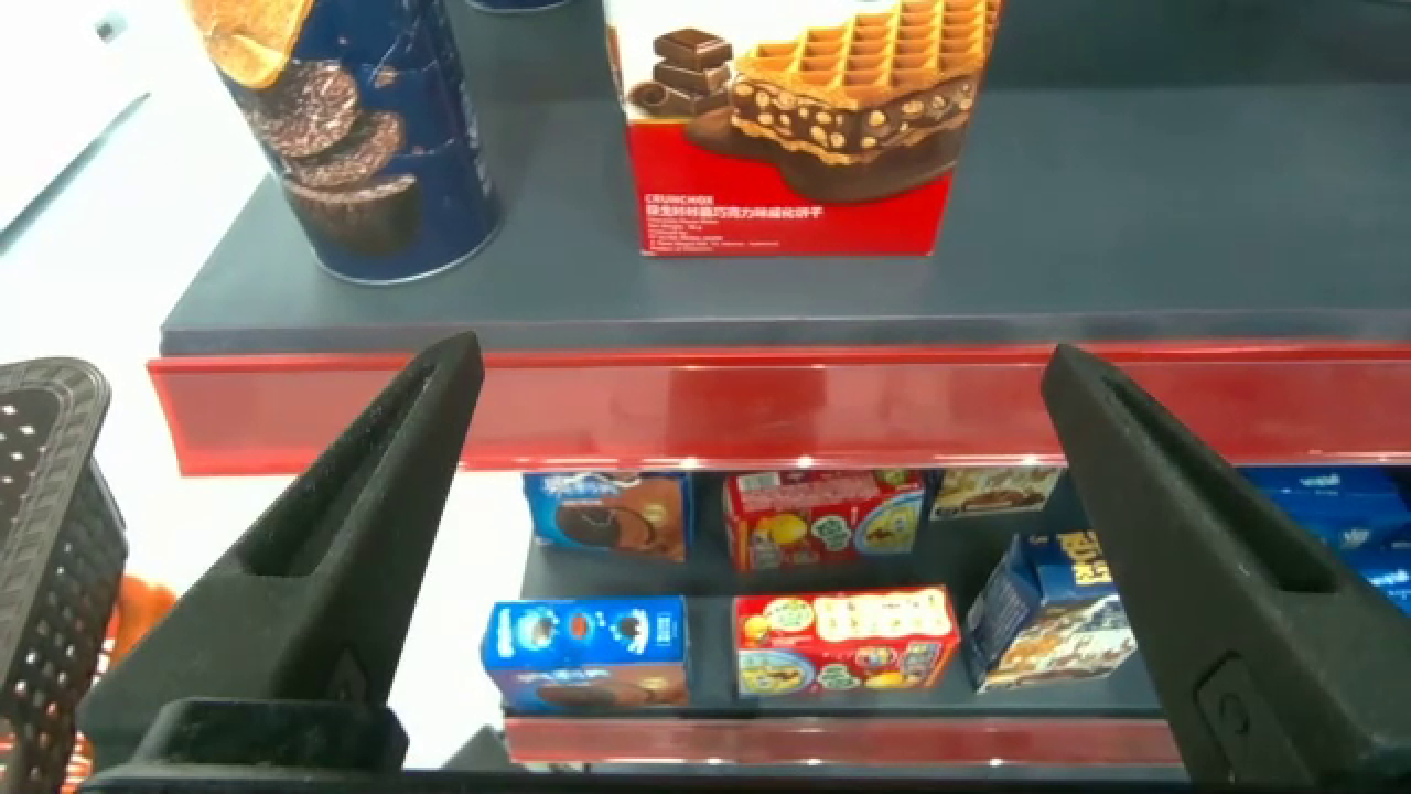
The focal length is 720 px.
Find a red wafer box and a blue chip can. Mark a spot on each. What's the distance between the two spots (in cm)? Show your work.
Red wafer box: pixel (860, 638), depth ≈ 49.4 cm
Blue chip can: pixel (340, 67), depth ≈ 18.1 cm
Difference across the image ≈ 31.8 cm
Depth difference = 49.4 − 18.1 = 31.3 cm
Straight-line distance = √(difference across the image² + depth difference²) = √(31.8² + 31.3²) = 44.6 cm
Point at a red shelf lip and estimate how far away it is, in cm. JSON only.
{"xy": [552, 739], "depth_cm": 52.2}
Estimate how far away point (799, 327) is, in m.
0.213
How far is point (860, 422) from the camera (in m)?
0.214
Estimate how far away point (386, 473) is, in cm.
9.0
